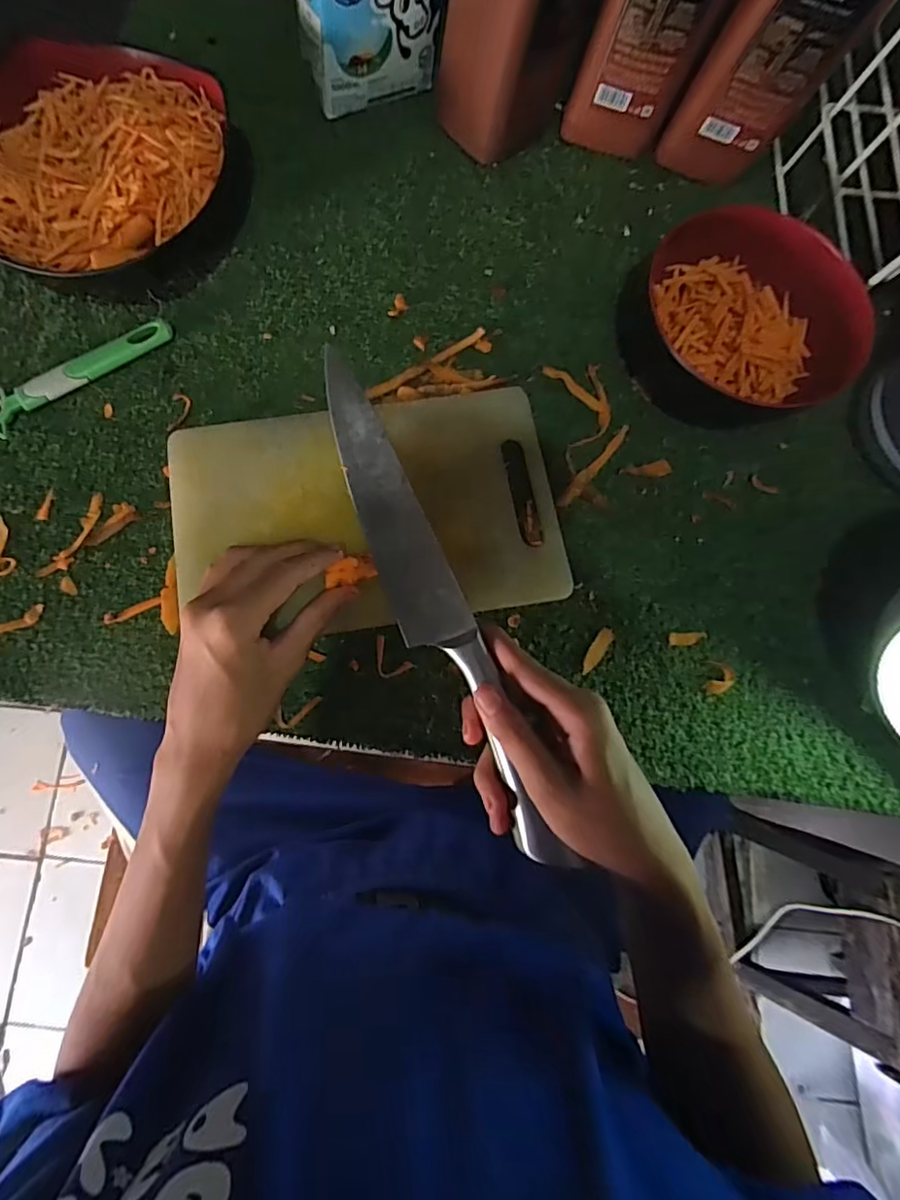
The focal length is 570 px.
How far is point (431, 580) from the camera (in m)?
0.322
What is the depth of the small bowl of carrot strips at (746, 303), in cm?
38.4
